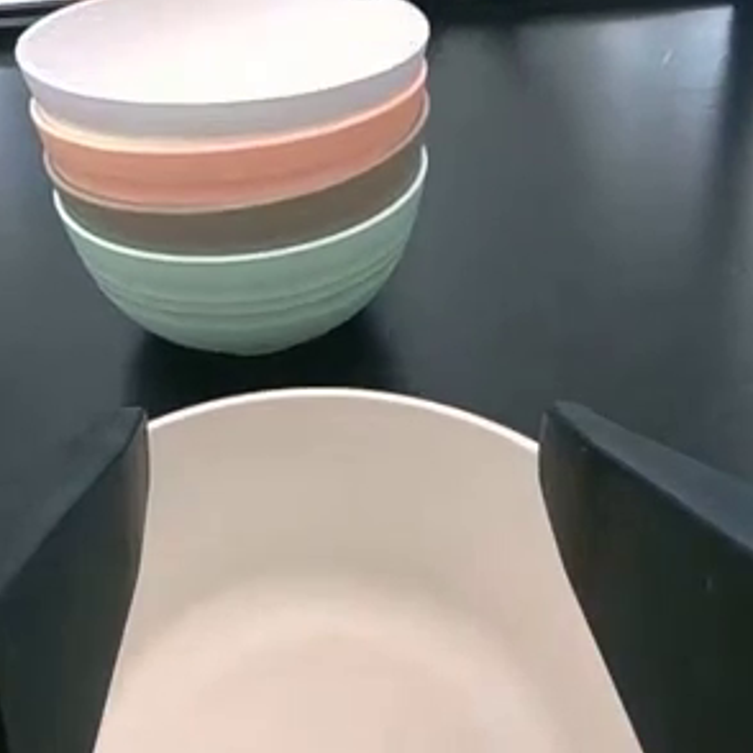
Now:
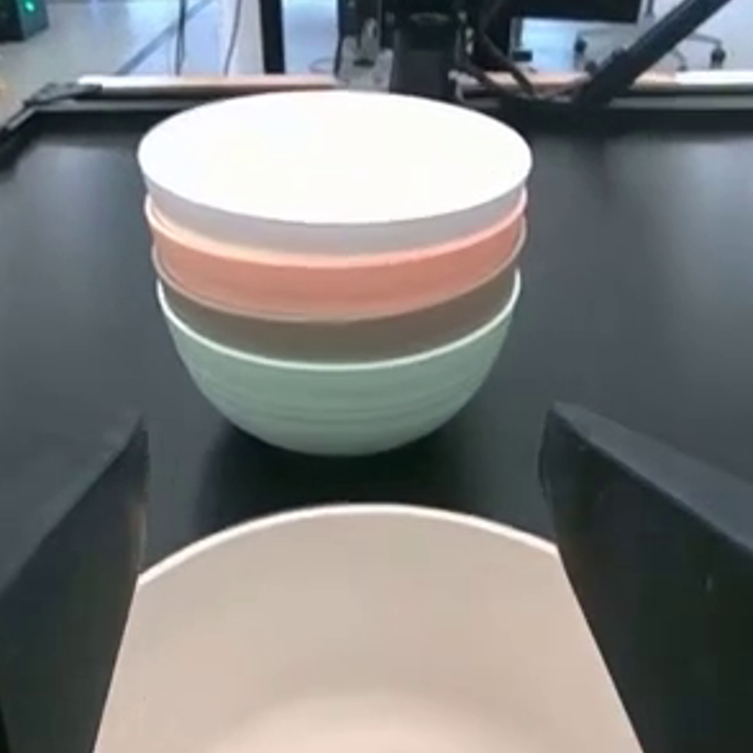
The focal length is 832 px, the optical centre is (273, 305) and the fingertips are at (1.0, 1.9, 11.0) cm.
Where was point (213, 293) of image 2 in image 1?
[110, 191]
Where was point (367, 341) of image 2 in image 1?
[277, 226]
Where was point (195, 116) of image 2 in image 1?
[79, 8]
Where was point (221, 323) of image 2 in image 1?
[121, 223]
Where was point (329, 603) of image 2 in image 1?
[261, 486]
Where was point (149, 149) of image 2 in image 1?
[29, 46]
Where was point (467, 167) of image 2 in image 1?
[361, 43]
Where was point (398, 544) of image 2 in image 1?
[336, 429]
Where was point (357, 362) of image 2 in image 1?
[268, 248]
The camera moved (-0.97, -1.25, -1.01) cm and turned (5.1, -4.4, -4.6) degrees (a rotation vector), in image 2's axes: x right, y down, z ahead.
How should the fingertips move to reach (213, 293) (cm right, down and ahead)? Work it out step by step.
Same point in image 1: (110, 191)
Lens distortion: small
Corrected for the turn = (110, 191) rotated by (-5.1, 4.4, 4.6) degrees = (183, 257)
Shift in y = 257 - 293 = -36 px
Pixels from centre = 257 - 305 = -48 px
Depth = (focal length · move down - pixels from centre · move ahead) / shift = (832 · (-1.25) - (-48) · (-1.01)) / (-36) = (-1040 - 48.48) / (-36) = -1088.48 / (-36) = 30.2 cm
Right of the camera = (x - centre x) · depth / focal length = (213 - 273) · 30.2 / 832 = -2.2 cm
Down from the camera = (y - centre y) · depth / focal length = (293 - 305) · 30.2 / 832 = -0.4 cm
From the fingertips = (right, down, depth) - fingertips = (-2.2, -0.4, 30.2) - (1.0, 1.9, 11.0) = (-3.2, -2.3, 19.2) cm
Would the fingertips close on that exact spot? no
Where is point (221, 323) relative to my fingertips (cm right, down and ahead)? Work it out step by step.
Same point in image 1: (121, 223)
Lens distortion: small
Corrected for the turn = (121, 223) rotated by (-5.1, 4.4, 4.6) degrees = (191, 289)
Shift in y = 289 - 323 = -34 px
Pixels from centre = 289 - 305 = -16 px
Depth = (focal length · move down - pixels from centre · move ahead) / shift = (832 · (-1.25) - (-16) · (-1.01)) / (-34) = (-1040 - 16.16) / (-34) = -1056.16 / (-34) = 31.1 cm
Right of the camera = (x - centre x) · depth / focal length = (221 - 273) · 31.1 / 832 = -1.9 cm
Down from the camera = (y - centre y) · depth / focal length = (323 - 305) · 31.1 / 832 = 0.7 cm
From the fingertips = (right, down, depth) - fingertips = (-1.9, 0.7, 31.1) - (1.0, 1.9, 11.0) = (-2.9, -1.2, 20.1) cm
Would the fingertips close on that exact spot? no
